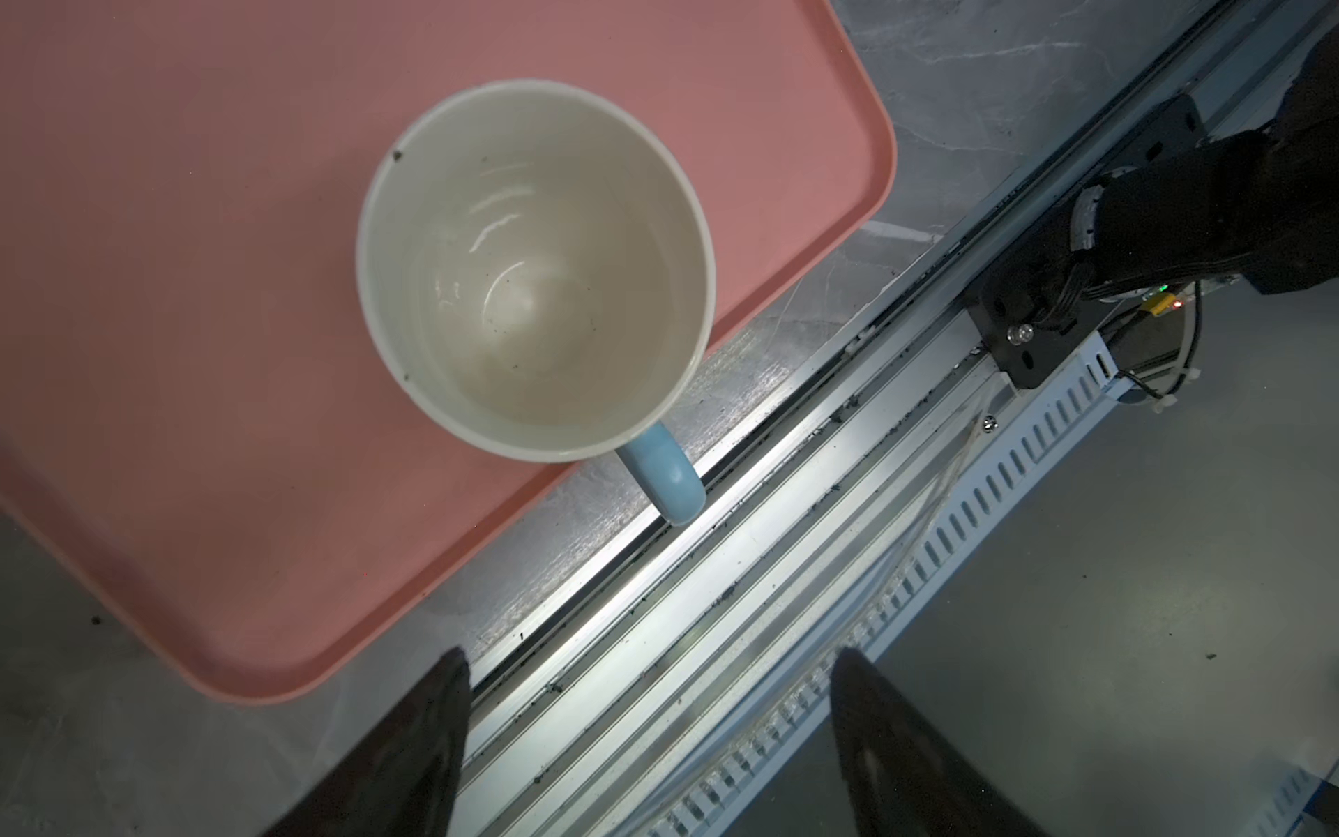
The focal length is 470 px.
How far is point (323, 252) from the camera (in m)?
0.19
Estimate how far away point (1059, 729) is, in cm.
29.8
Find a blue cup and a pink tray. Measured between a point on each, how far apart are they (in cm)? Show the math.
Blue cup: at (531, 268), depth ≈ 19.7 cm
Pink tray: at (180, 362), depth ≈ 18.0 cm
Offset in the image plane ≈ 13.5 cm
Depth offset = 19.7 - 18.0 = 1.7 cm
Straight-line distance = sqrt(offset in the image plane^2 + depth offset^2) = sqrt(13.5^2 + 1.7^2) = 13.6 cm
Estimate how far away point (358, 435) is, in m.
0.20
